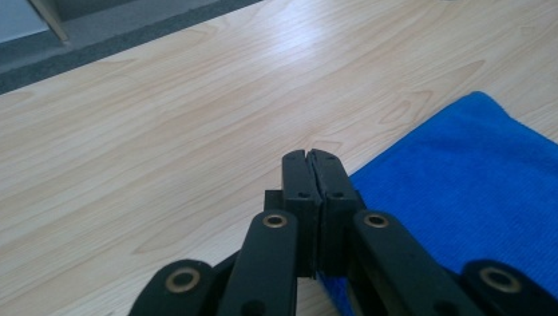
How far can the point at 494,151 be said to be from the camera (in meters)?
0.213

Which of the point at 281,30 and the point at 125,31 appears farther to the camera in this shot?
the point at 125,31

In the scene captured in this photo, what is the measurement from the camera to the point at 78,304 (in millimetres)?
161

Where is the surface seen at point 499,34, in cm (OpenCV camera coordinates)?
(22.0, -12.3, 28.7)

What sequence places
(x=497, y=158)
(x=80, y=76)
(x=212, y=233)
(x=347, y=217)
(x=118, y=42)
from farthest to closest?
(x=118, y=42)
(x=80, y=76)
(x=497, y=158)
(x=212, y=233)
(x=347, y=217)

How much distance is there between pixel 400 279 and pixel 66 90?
0.287 m

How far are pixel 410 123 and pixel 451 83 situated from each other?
65 mm

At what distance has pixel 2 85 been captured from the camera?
3.365 feet

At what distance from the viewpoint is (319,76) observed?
25.3 centimetres

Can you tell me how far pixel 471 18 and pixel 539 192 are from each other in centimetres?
19.9

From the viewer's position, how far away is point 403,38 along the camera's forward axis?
0.925 ft

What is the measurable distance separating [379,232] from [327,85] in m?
0.198

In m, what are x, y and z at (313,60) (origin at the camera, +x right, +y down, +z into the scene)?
(0.032, -0.088, 0.264)

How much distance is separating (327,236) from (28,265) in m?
0.190

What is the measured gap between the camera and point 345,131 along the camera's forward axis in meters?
0.224

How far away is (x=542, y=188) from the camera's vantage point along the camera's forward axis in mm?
198

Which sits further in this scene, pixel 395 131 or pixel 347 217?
pixel 395 131

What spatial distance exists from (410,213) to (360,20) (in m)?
0.205

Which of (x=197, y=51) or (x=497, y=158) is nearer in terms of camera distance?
(x=497, y=158)

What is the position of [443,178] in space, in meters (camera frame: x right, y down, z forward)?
(0.115, 0.014, 0.202)

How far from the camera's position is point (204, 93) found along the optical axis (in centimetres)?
24.2

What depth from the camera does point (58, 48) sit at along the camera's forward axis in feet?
3.694

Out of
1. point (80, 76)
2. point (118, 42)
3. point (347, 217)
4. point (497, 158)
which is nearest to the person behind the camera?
point (347, 217)
